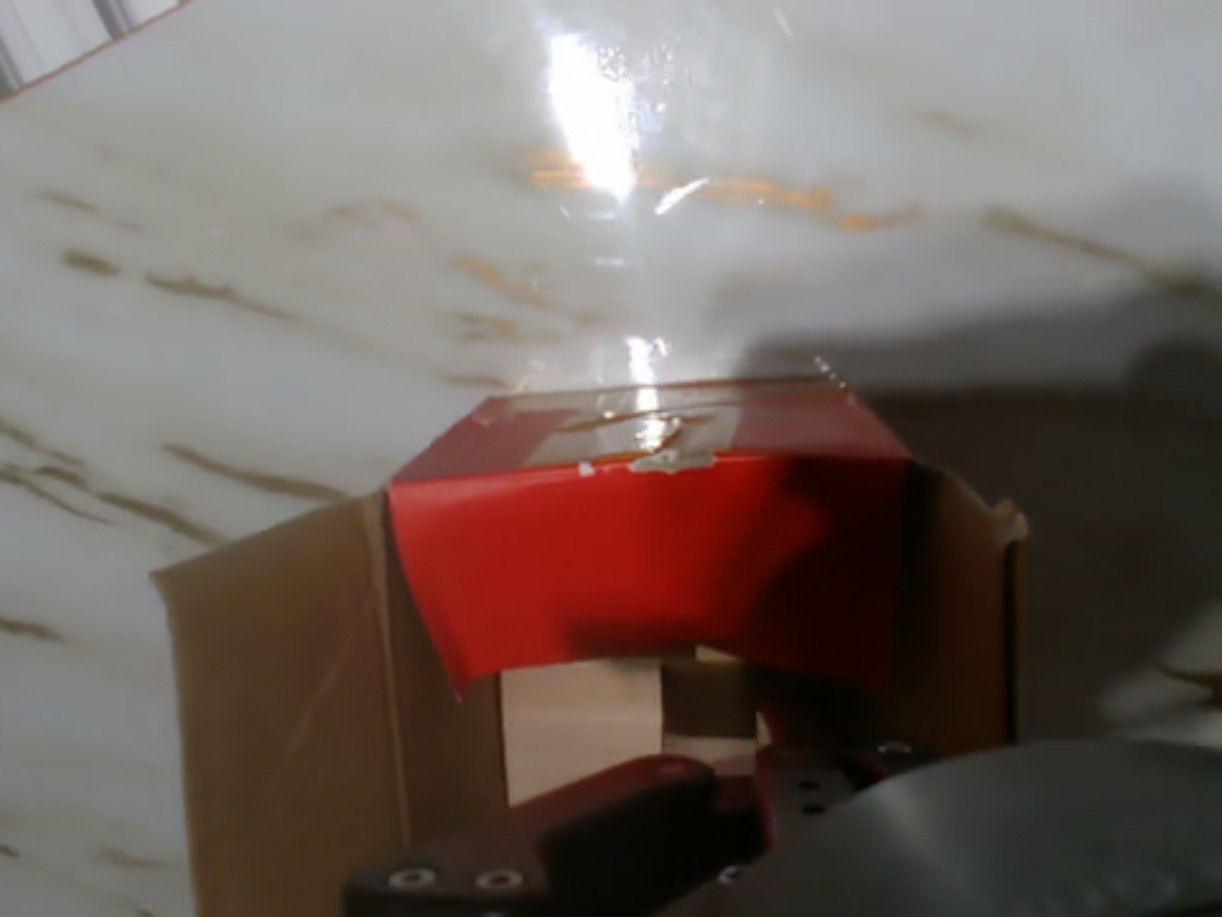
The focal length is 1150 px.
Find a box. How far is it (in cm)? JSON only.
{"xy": [653, 520], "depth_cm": 26.1}
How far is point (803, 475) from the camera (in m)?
0.253
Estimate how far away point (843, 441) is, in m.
0.260
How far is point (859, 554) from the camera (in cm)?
25.9
